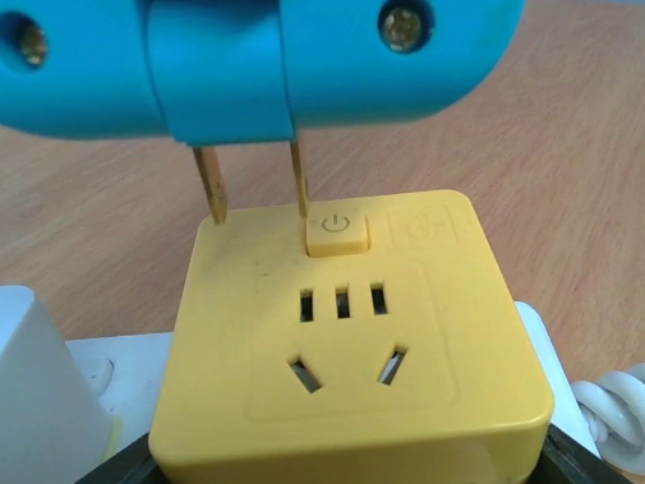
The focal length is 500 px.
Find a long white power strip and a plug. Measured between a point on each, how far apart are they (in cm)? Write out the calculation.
Long white power strip: pixel (121, 367), depth: about 15.5 cm
Plug: pixel (351, 419), depth: about 7.0 cm
Difference across the image: about 7.3 cm
Depth difference = 15.5 - 7.0 = 8.5 cm
Total distance = sqrt(difference across the image^2 + depth difference^2) = sqrt(7.3^2 + 8.5^2) = 11.2 cm
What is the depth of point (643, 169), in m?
0.270
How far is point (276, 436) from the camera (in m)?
0.069
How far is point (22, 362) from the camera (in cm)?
10.1
